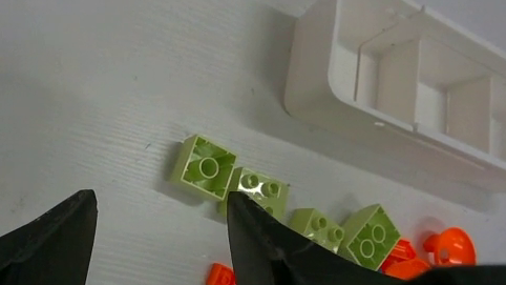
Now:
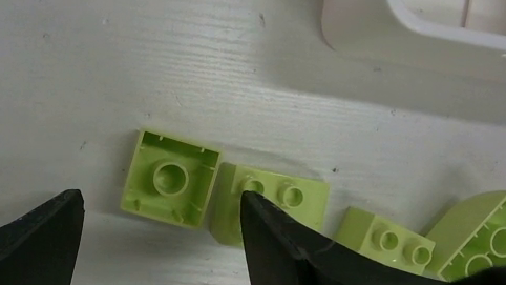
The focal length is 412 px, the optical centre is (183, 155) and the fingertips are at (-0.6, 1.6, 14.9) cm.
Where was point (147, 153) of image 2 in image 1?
[198, 150]
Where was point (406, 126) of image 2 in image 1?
[326, 165]
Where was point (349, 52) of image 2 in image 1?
[298, 116]
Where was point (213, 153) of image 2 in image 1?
[233, 155]
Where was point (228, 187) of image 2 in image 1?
[237, 180]
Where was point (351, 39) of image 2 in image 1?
[303, 107]
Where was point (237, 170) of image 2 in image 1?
[243, 170]
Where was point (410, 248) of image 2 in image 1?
[332, 230]
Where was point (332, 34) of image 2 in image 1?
[290, 105]
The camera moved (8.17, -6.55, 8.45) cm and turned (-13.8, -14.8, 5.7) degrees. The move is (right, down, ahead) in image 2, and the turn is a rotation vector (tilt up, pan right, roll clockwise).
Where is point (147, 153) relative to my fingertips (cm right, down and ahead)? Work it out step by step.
Match in image 1: (198, 150)
Lens distortion: small
With the camera's turn undone = (198, 150) rotated by (13.8, 14.8, -5.7) degrees = (305, 38)
Disparity in x = 305 − 147 = 158 px
Pixels from centre = 305 − 183 = 122 px
Depth = (focal length × move right − pixels from centre × move ahead) / disparity = (412 × 8.17 − 122 × 8.45) / 158 = (3366.04 − 1030.9) / 158 = 2335.14 / 158 = 14.8 cm
Right of the camera = (x − centre x) × depth / focal length = (147 − 183) × 14.8 / 412 = -1.3 cm
Down from the camera = (y − centre y) × depth / focal length = (153 − 155) × 14.8 / 412 = -0.1 cm
Offset = (right, down, depth) − fingertips = (-1.3, -0.1, 14.8) − (-0.6, 1.6, 14.9) = (-0.7, -1.7, -0.1) cm
Between the fingers? maybe
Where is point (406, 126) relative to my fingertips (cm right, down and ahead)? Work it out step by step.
Match in image 1: (326, 165)
Lens distortion: small
With the camera's turn undone = (326, 165) rotated by (13.8, 14.8, -5.7) degrees = (462, 35)
Disparity in y = 35 − 126 = -91 px
Pixels from centre = 35 − 155 = -120 px
Depth = (focal length × move down − pixels from centre × move ahead) / disparity = (412 × (-6.55) − (-120) × 8.45) / (-91) = (-2698.6 − (-1014)) / (-91) = -1684.6 / (-91) = 18.5 cm
Right of the camera = (x − centre x) × depth / focal length = (406 − 183) × 18.5 / 412 = 10.0 cm
Down from the camera = (y − centre y) × depth / focal length = (126 − 155) × 18.5 / 412 = -1.3 cm
Offset = (right, down, depth) − fingertips = (10.0, -1.3, 18.5) − (-0.6, 1.6, 14.9) = (10.6, -2.9, 3.6) cm
Between the fingers? no
